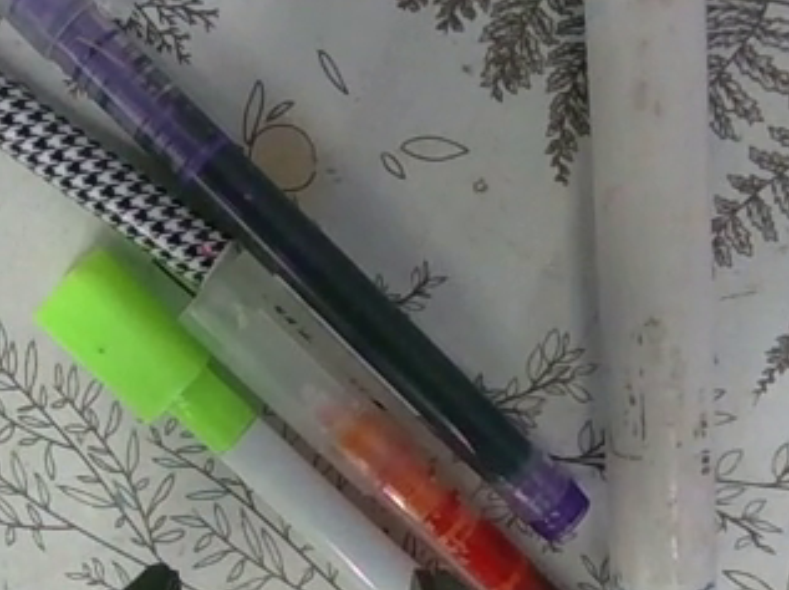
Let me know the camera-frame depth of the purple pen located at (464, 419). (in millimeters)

The camera is 159 mm from the purple pen located at (464, 419).

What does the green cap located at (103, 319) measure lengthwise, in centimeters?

My estimate is 3.5 cm.

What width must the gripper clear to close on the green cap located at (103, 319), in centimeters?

I'd say 1.4 cm.

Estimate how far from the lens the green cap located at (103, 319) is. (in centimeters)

Maybe 15.6 cm.

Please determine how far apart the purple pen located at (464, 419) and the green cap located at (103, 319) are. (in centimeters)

Estimated: 5.5 cm.

